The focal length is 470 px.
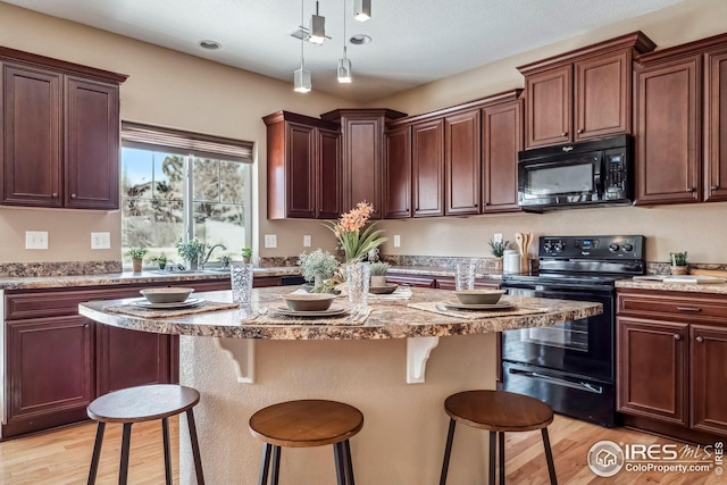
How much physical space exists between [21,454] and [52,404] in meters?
0.35

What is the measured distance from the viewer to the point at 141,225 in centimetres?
384

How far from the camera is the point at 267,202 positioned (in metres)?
4.53

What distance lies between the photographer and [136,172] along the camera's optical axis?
12.6ft

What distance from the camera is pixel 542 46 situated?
3.87 m

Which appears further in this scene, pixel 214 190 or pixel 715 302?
pixel 214 190

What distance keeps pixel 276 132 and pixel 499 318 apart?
3.50m

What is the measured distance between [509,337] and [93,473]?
2.67 metres

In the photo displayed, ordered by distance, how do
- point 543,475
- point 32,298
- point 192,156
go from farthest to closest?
point 192,156 → point 32,298 → point 543,475

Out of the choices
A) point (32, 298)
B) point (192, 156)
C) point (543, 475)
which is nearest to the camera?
point (543, 475)

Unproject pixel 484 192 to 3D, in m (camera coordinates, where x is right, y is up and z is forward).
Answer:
(1.00, 0.41, 3.93)

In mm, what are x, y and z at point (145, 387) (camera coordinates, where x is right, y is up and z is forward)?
(-829, -554, 1806)

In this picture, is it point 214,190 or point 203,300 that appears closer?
point 203,300

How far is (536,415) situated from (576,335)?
1773 millimetres

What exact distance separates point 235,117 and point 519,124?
2.48 metres

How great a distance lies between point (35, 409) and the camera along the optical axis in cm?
278

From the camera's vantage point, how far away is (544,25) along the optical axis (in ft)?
11.5

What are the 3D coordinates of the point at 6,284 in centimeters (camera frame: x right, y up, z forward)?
(-203, -24, 269)

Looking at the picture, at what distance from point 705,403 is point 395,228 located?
3.07 meters

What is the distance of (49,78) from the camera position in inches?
120

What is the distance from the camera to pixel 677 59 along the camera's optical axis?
2906 millimetres

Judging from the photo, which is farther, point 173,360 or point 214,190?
point 214,190

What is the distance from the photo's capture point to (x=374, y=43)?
12.4 feet
